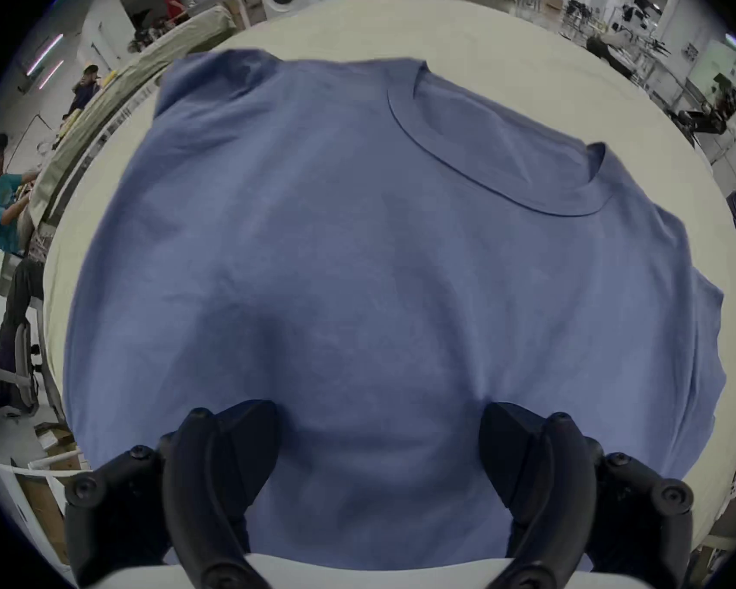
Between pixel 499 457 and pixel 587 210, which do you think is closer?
pixel 499 457

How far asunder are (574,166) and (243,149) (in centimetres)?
19.9

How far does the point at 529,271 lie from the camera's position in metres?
0.09

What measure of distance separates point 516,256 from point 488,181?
4.0 centimetres

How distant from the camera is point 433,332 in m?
0.09

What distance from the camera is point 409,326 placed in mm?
88

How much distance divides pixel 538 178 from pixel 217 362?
0.587 feet

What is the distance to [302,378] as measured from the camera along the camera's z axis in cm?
8.8

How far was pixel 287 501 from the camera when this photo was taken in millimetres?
81

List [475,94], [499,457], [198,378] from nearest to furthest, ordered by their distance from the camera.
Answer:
1. [499,457]
2. [198,378]
3. [475,94]

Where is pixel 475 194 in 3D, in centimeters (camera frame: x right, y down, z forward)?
(4.8, -4.6, 9.9)

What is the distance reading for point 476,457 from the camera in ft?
0.25

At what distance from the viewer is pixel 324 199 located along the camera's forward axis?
0.339 ft

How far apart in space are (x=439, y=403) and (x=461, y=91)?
0.18 m

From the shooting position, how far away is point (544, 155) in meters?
0.10

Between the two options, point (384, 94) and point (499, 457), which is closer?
point (499, 457)

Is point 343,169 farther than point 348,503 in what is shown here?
Yes

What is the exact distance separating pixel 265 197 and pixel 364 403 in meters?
0.10

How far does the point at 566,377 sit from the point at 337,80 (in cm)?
22.2

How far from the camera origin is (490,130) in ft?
0.36

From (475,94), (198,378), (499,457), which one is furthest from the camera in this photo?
(475,94)

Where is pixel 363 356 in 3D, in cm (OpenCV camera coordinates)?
(-0.2, 2.3, 8.7)

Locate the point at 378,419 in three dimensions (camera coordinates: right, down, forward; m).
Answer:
(0.003, 0.046, 0.082)
